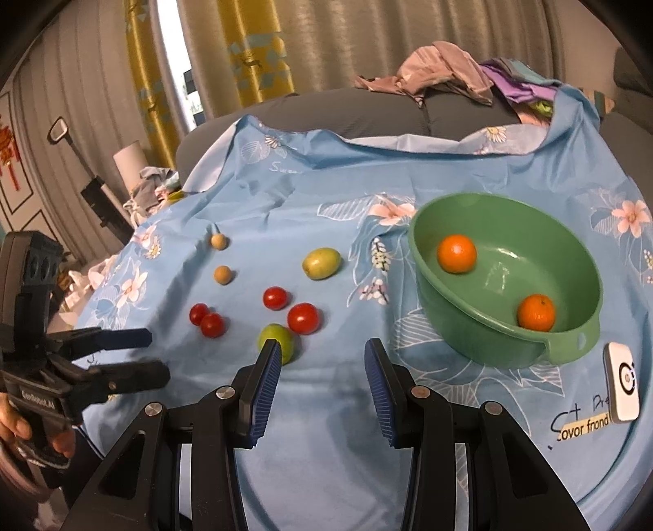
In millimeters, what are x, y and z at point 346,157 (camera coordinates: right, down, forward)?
(52, -303, 567)

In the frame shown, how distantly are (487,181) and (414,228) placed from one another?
1.067 feet

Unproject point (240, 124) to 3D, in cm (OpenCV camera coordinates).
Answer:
(-22.9, -42.2, 55.7)

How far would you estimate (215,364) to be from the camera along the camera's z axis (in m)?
0.233

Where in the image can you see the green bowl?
(571, 351)

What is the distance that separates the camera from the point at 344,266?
313 millimetres

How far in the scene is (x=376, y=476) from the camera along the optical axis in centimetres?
12.5

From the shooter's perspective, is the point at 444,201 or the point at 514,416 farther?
the point at 444,201

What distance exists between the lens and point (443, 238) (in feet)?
0.855

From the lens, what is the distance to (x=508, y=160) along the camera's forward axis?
1.306 ft

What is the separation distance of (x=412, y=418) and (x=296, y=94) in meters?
0.873

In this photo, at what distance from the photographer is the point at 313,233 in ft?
1.218

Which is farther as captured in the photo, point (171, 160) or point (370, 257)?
point (171, 160)

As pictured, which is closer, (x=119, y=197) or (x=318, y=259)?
(x=318, y=259)

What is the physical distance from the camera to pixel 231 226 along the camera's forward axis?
40.5cm

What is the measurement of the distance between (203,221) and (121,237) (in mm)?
1226

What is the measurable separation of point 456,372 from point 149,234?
65.9 cm

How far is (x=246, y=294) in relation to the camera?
307mm
